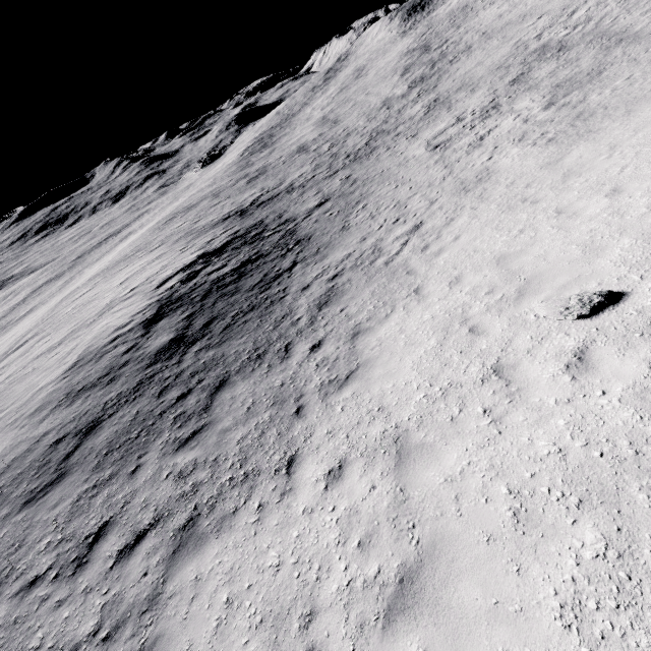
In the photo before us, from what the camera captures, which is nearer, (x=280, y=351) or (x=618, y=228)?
(x=618, y=228)

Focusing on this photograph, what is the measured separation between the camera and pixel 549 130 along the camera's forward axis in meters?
13.8

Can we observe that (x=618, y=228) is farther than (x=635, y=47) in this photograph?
No

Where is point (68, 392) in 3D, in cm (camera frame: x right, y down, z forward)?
(-949, 246, 1202)

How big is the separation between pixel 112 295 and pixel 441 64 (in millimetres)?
43832

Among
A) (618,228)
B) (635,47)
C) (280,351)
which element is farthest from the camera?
(635,47)

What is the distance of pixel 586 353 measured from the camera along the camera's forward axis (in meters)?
4.96

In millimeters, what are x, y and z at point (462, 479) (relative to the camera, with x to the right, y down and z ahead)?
(1865, 2101, 4438)

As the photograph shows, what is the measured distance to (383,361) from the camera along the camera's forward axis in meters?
7.39

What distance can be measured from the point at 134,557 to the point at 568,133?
18313 millimetres

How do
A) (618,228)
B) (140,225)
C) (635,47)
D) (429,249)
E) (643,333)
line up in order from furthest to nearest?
(140,225), (635,47), (429,249), (618,228), (643,333)

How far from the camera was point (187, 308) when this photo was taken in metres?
14.6

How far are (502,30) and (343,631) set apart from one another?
5178 centimetres

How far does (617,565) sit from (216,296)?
14.6 metres

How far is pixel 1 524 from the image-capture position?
7.70 m

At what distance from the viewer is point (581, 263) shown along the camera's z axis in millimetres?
6578

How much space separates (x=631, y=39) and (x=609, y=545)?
2698cm

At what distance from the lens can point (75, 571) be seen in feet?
19.5

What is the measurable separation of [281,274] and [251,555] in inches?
454

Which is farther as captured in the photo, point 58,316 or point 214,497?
point 58,316

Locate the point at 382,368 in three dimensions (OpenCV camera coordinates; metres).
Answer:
(1.27, 0.96, 7.20)

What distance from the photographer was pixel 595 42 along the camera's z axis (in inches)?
843

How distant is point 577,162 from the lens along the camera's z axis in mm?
10250
